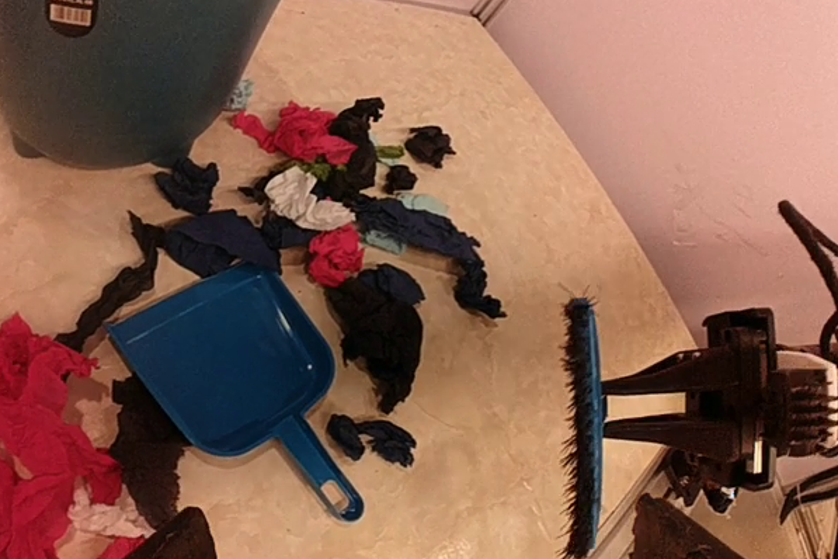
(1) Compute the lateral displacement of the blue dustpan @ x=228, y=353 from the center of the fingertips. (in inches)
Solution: Just about 4.9 in to the left.
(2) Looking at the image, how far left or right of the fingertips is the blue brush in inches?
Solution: 2.5 in to the right, approximately.
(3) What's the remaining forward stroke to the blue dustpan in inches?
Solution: Something like 7.7 in.
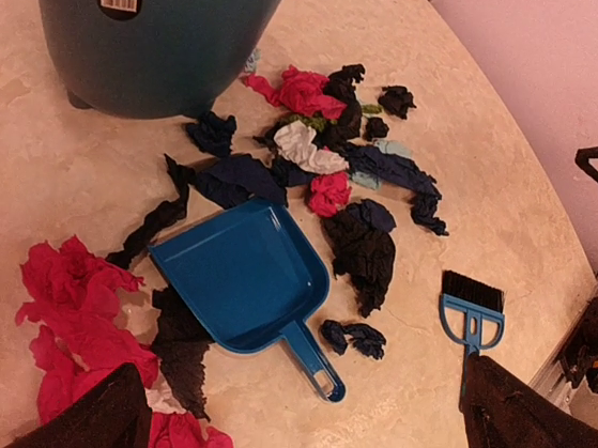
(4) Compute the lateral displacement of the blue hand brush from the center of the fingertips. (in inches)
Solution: Just about 7.5 in to the right.
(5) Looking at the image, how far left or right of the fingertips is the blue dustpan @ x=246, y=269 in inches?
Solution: 1.8 in to the left, approximately.
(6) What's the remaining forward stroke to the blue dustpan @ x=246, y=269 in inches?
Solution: Something like 7.5 in.
